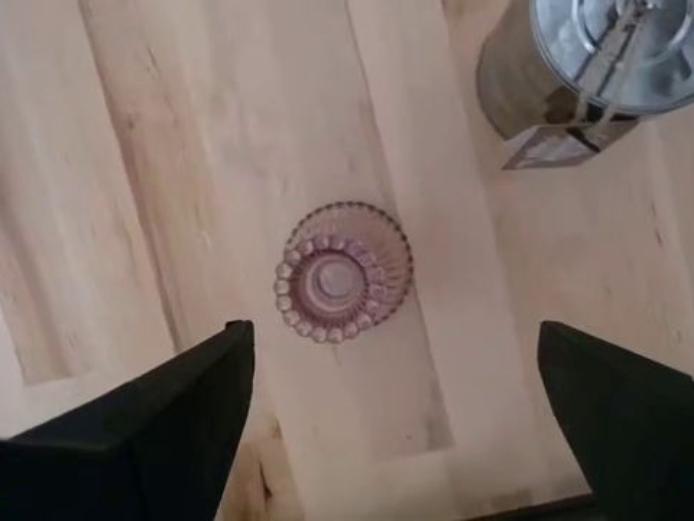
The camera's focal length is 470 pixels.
Q: Need depth of the surface at (328, 447) from the camera.
A: 266 mm or so.
Q: Tell me how much more distant the surface at (540, 220) is than the surface at (161, 460).
A: Something like 181 mm.
Q: Estimate depth: the surface at (581, 282).
A: It's roughly 247 mm from the lens.
